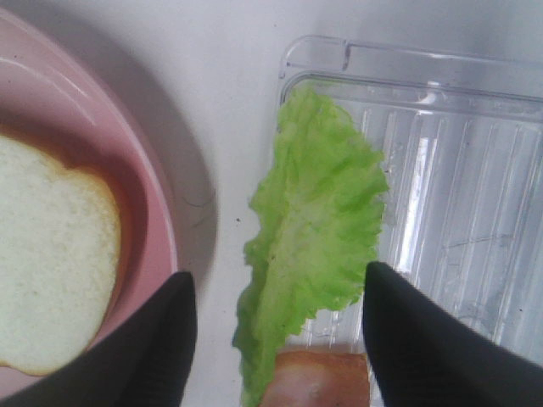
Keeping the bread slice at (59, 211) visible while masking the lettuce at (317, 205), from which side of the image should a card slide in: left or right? Right.
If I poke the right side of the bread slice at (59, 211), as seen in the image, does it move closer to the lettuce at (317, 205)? No.
